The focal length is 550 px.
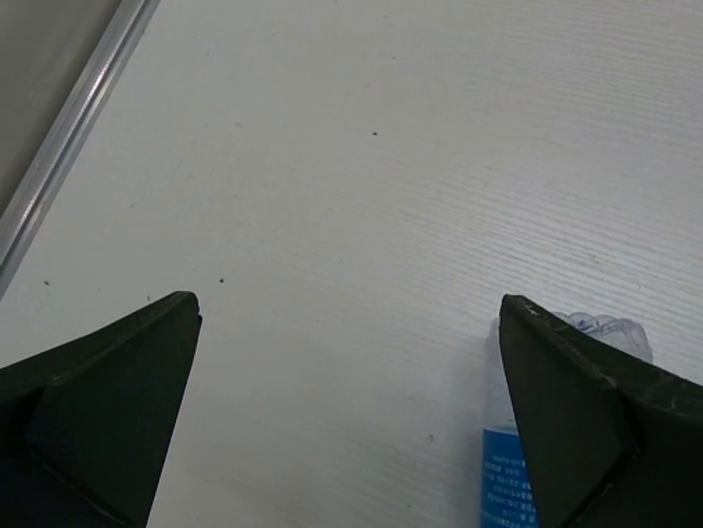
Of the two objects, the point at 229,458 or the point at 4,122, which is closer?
the point at 229,458

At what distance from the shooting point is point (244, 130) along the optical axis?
1.039 ft

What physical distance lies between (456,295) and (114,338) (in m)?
0.19

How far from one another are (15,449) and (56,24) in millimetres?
393

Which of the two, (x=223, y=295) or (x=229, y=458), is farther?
(x=223, y=295)

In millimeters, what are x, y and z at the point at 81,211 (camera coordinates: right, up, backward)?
(-162, 32, -327)

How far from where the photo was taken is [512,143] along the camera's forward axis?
0.920ft

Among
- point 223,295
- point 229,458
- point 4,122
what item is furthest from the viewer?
point 4,122

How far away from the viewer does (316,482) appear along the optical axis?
26.0 centimetres

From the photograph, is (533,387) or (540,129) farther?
(540,129)

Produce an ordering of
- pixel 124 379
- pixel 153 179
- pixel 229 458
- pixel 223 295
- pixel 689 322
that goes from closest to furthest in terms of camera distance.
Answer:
pixel 124 379, pixel 689 322, pixel 229 458, pixel 223 295, pixel 153 179

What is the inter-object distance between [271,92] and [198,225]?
0.293 ft

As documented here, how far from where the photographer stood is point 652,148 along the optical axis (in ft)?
0.87

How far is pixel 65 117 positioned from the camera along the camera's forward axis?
369 millimetres

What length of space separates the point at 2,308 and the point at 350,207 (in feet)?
0.70

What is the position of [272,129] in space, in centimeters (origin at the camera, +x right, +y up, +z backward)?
(-4.6, 7.8, -31.3)

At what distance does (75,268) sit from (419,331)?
7.96 inches

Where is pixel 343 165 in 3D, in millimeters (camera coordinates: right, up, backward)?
(-4, 54, -298)

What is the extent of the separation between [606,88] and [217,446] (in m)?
0.27

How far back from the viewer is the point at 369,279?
279 millimetres

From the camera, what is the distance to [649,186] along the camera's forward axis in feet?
0.85

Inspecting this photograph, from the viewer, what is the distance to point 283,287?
0.29 meters

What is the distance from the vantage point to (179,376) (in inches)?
5.53
